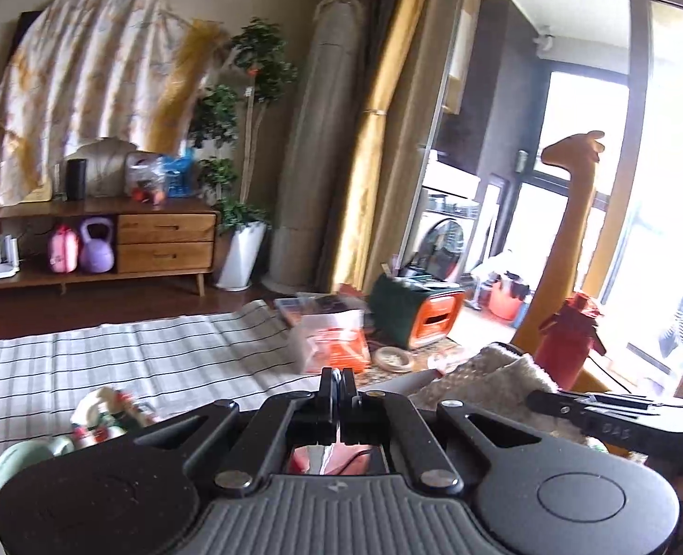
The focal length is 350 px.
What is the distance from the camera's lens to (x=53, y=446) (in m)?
0.245

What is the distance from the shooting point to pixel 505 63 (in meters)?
2.131

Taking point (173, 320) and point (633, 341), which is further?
point (633, 341)

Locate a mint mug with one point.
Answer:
(21, 453)

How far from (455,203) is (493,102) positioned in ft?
2.863

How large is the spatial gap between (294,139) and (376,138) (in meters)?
0.456

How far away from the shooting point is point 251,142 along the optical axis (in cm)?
177.9

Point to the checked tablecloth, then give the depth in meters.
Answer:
(153,355), 0.547 meters

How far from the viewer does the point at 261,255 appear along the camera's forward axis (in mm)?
2181

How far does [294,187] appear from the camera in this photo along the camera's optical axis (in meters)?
1.911

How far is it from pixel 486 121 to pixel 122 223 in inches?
96.05

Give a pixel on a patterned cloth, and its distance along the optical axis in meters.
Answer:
(106, 411), 0.334 meters

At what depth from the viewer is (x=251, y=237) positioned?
6.184 feet

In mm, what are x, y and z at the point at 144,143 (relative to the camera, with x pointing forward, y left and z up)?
(1501, 1003, 698)

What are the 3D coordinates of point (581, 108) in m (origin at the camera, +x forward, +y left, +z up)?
(2.272, -2.091, 1.498)

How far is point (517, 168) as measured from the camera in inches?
107.59

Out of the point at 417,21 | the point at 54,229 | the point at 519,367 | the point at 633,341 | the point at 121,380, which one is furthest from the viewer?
the point at 633,341

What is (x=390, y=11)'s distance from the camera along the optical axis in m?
1.483

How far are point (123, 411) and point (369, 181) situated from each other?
1.681 meters

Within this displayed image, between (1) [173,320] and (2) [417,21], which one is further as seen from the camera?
(2) [417,21]
